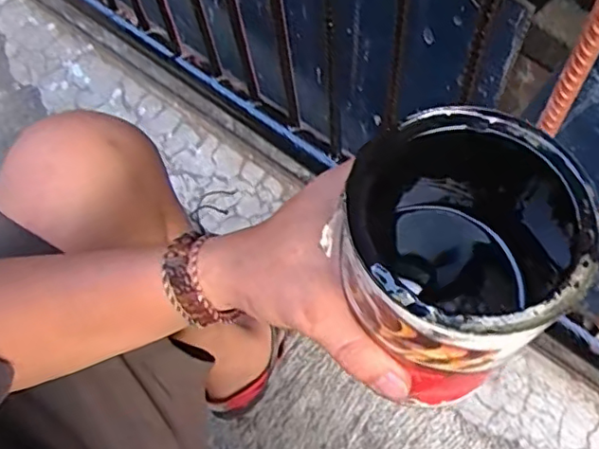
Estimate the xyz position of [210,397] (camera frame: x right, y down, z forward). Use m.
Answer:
(-0.105, 0.206, 0.697)

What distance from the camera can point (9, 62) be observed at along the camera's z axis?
1.019m

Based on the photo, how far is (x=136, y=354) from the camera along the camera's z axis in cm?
41.7

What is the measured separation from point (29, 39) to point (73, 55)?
0.101 m

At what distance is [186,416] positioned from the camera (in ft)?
1.646

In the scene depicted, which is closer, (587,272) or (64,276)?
(587,272)

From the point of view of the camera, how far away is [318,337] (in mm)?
262

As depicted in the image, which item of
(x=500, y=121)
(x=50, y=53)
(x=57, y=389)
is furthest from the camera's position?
(x=50, y=53)

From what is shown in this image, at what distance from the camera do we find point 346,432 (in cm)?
72.4

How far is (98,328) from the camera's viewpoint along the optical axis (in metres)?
0.339

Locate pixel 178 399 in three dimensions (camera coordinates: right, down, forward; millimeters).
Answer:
(-99, 143, 482)

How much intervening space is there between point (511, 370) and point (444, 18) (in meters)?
0.418

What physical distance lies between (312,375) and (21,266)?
1.532ft

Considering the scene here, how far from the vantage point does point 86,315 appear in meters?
0.336

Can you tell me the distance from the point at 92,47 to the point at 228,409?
0.620 metres

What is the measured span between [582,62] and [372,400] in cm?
51.3

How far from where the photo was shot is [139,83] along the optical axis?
92.3 cm

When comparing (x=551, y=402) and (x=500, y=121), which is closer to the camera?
(x=500, y=121)

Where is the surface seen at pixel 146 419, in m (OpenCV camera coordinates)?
(-0.111, 0.142, 0.430)

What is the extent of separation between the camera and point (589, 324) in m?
0.536

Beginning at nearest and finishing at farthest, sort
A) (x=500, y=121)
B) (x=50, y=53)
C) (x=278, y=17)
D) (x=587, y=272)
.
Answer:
(x=587, y=272) < (x=500, y=121) < (x=278, y=17) < (x=50, y=53)

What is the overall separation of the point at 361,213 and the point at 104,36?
836 mm
